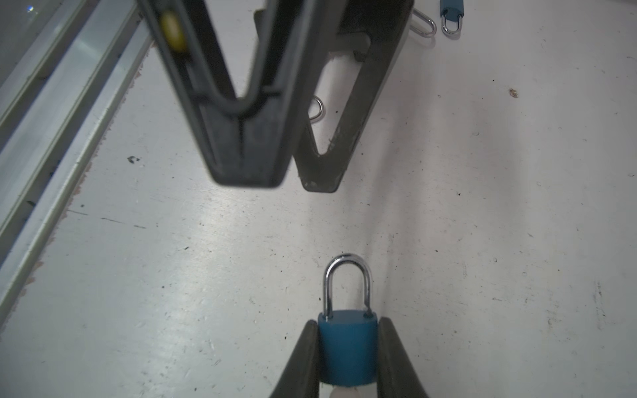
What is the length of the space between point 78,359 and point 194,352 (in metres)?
0.057

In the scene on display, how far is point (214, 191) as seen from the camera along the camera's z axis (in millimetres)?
156

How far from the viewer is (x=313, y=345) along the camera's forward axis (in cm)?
7.9

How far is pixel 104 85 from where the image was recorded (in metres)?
0.157

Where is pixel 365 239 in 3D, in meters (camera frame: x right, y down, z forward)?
(0.018, 0.020, 0.171)

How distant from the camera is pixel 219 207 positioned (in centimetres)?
15.4

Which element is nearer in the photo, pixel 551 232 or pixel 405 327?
pixel 405 327

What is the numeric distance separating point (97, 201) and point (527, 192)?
0.342 m

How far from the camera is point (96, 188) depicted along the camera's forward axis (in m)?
0.141

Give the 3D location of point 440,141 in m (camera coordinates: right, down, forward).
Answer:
(0.091, -0.061, 0.208)

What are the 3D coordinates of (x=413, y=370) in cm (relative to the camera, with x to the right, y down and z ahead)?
(2.1, 4.5, 6.7)

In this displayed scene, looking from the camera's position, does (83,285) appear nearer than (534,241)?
Yes

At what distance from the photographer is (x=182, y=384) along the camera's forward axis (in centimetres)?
12.8

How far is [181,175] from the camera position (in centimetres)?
15.4

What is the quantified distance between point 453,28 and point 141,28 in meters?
0.292

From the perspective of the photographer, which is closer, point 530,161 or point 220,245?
point 220,245

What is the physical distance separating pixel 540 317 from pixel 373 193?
171 mm

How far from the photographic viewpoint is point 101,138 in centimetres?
14.8

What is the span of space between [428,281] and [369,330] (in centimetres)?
10.3

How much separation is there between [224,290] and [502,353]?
0.690 feet

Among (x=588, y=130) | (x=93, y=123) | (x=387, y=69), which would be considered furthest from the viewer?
(x=588, y=130)

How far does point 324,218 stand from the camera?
0.168 m

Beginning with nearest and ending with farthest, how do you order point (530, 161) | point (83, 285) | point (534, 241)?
1. point (83, 285)
2. point (534, 241)
3. point (530, 161)
